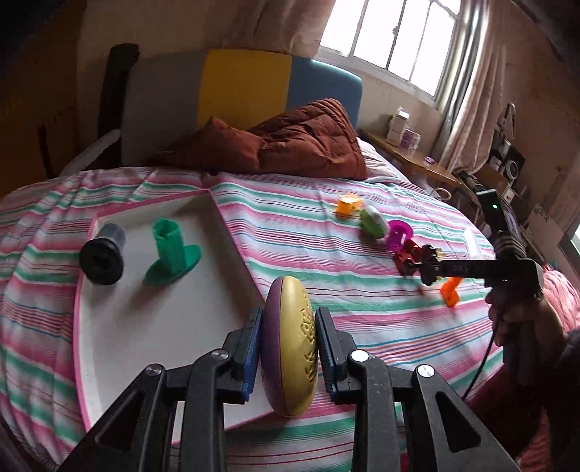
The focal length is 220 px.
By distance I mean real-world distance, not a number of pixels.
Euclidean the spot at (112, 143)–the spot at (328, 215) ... 96.7 cm
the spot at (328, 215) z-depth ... 39.0 cm
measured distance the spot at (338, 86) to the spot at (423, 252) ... 93.8 cm
